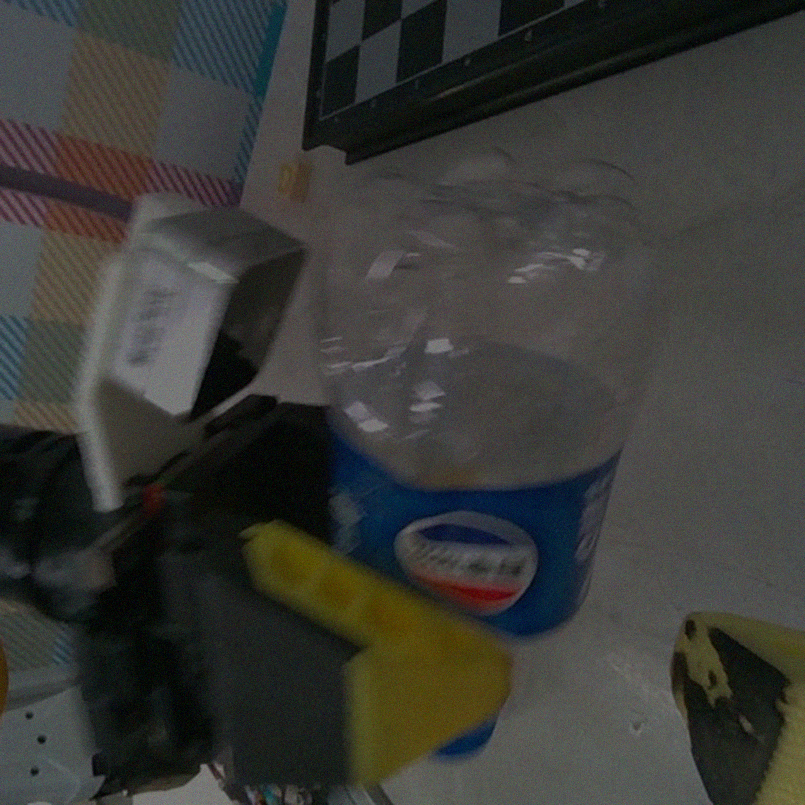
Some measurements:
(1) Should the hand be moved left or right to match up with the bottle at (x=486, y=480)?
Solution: Right.
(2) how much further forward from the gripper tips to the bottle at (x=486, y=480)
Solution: 1.3 inches.
